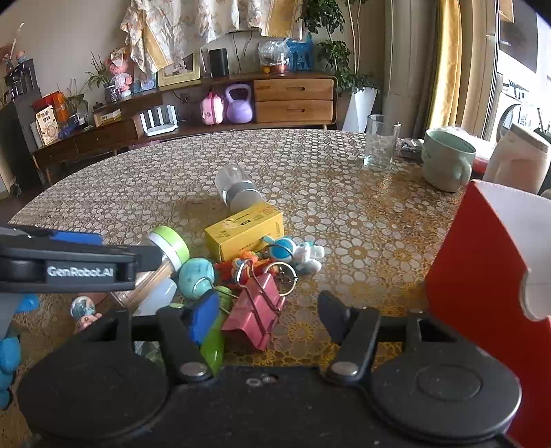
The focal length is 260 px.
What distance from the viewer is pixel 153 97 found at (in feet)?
4.849

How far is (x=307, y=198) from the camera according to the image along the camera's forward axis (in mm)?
317

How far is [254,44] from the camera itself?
1.451 metres

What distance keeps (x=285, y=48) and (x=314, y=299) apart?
1715 mm

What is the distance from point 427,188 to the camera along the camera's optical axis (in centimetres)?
33.1

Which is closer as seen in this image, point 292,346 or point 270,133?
point 292,346

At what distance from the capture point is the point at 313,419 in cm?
4.1

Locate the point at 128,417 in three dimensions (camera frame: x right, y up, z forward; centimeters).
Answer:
(-2.9, -3.6, 3.6)

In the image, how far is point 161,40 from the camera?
1272 mm

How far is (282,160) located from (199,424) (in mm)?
398

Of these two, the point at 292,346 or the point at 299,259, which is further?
the point at 299,259

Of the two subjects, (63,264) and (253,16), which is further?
(253,16)

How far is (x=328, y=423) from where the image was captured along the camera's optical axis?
40mm

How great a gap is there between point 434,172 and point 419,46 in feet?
4.822

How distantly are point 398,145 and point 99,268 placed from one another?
0.518m

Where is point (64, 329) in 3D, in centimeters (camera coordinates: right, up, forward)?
(-20.4, -9.2, 17.9)

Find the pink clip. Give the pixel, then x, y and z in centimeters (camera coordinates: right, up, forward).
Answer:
[255,309], at (-1.1, -5.0, 17.0)

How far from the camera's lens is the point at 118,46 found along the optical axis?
4.119 feet
